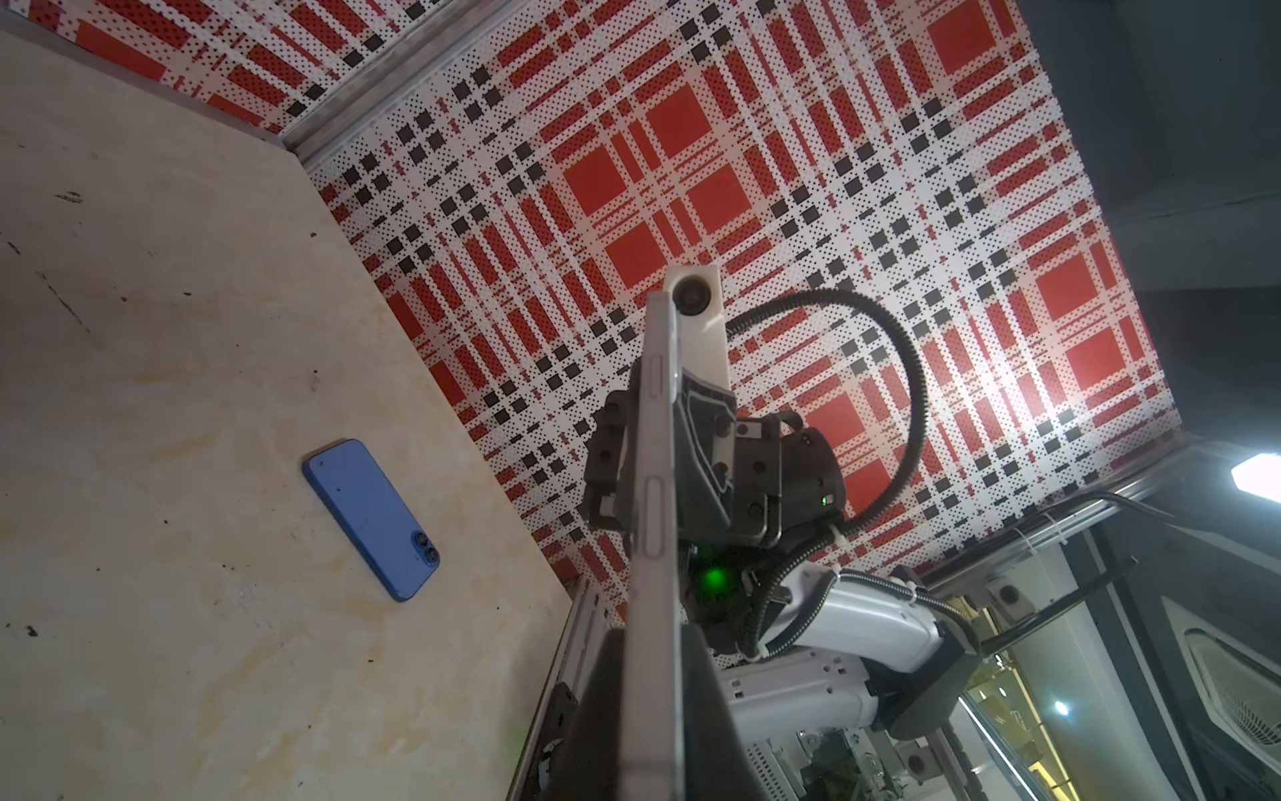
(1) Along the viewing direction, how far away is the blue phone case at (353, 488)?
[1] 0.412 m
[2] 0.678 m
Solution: 1
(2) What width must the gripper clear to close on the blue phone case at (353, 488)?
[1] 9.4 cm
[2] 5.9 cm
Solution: 2
